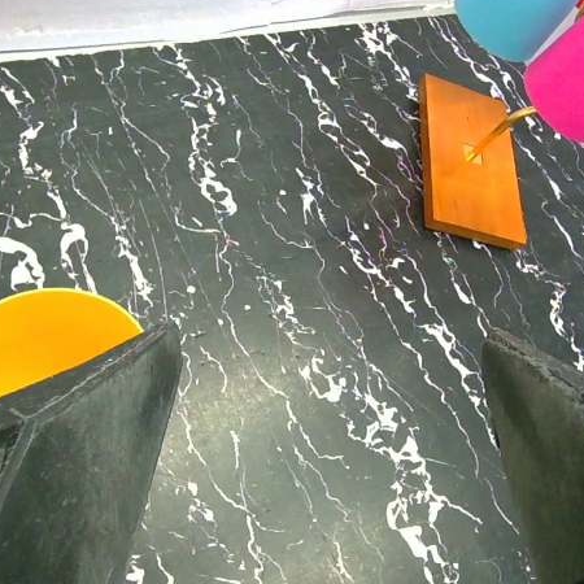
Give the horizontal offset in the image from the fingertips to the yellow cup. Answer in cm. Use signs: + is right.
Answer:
-14.4
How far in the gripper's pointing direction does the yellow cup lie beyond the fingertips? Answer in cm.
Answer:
5.4
